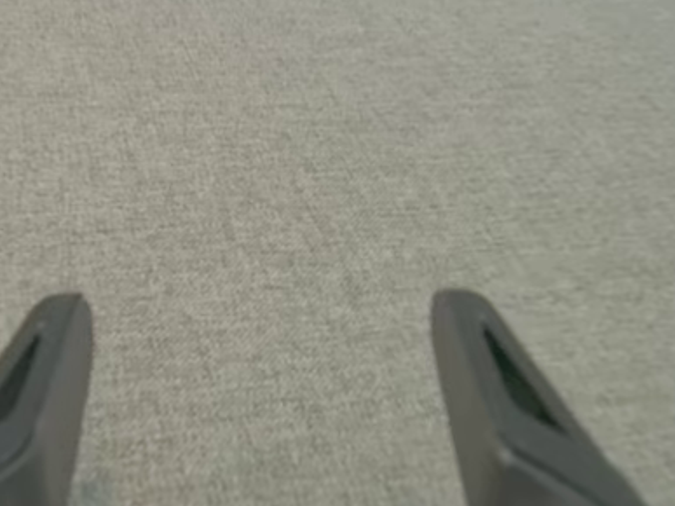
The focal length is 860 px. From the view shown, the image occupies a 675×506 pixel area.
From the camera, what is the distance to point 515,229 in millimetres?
181

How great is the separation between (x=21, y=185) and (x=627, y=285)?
0.12 m

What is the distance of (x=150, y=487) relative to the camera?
0.408 feet

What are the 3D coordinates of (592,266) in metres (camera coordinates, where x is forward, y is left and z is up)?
(0.176, -0.051, -0.003)

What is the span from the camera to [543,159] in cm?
20.2

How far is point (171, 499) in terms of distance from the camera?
0.405 feet

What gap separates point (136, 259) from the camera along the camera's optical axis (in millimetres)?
158

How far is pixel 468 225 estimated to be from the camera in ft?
0.59

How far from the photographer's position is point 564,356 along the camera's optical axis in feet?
0.51

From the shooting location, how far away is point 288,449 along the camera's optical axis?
0.13m

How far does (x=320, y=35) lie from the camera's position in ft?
0.78

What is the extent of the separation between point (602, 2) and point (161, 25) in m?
0.14

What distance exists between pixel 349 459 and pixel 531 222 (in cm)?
7.4

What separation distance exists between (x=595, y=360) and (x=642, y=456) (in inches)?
0.79

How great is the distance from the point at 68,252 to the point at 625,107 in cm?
14.8

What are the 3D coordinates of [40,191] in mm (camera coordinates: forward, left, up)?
(169, 59, 12)

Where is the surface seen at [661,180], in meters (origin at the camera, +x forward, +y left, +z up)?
(0.203, -0.075, 0.017)
